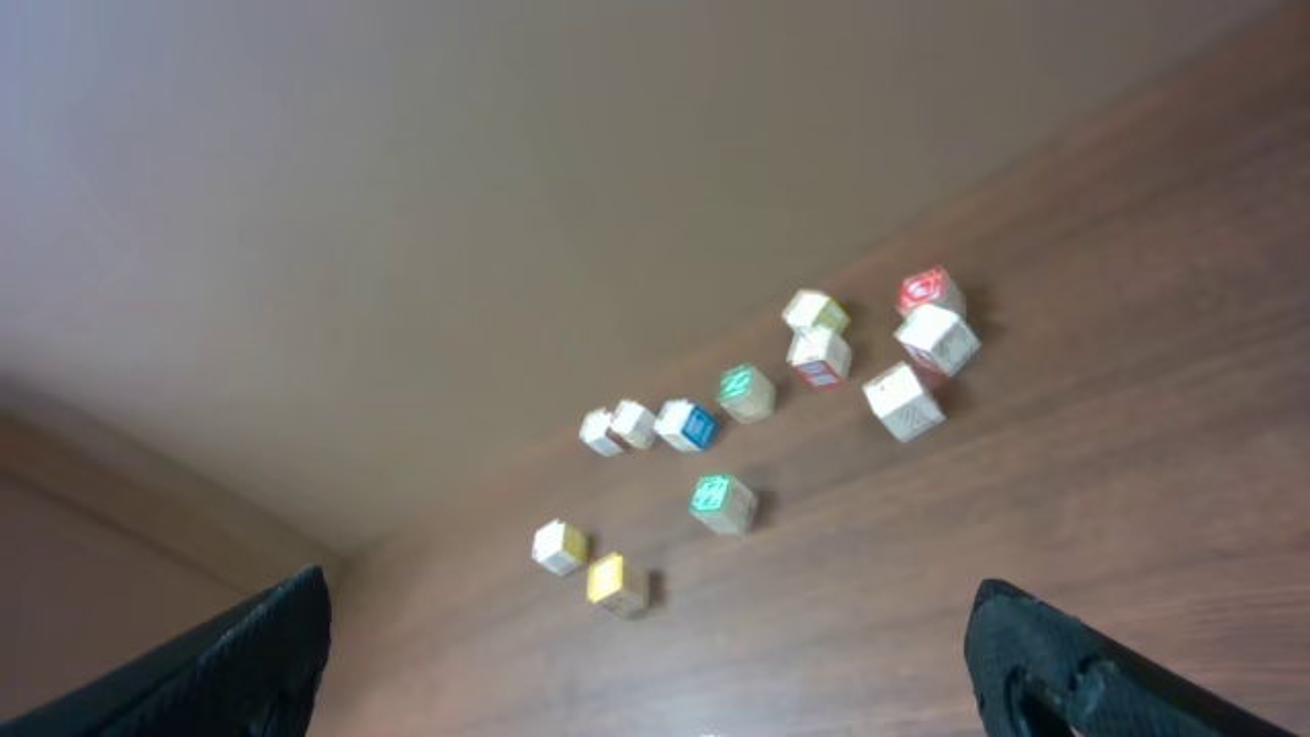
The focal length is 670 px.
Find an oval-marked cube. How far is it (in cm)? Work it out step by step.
Pixel: (617, 580)
Edges: (591, 571), (648, 598)
Size in the image = sqrt((648 - 591)^2 + (598 - 571)^2) = 63 px
Physical size ≈ 4.9 cm
Depth = focal length * physical size / size in the image = 670 * 4.9 / 63 = 52.1 cm
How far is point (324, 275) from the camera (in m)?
0.662
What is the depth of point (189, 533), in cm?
93.7
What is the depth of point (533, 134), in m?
0.530
